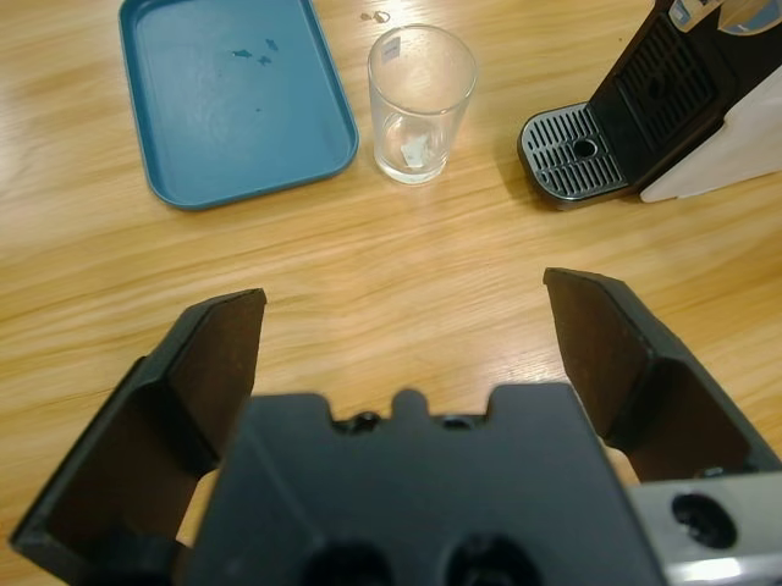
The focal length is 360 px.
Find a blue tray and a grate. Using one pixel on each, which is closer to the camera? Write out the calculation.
Blue tray: pixel (240, 103), depth ~ 31.1 cm
Grate: pixel (666, 88), depth ~ 23.9 cm
Comparison: 23.9 < 31.1
Answer: grate
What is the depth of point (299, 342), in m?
0.275
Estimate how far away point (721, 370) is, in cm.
29.4
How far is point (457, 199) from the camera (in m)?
0.310
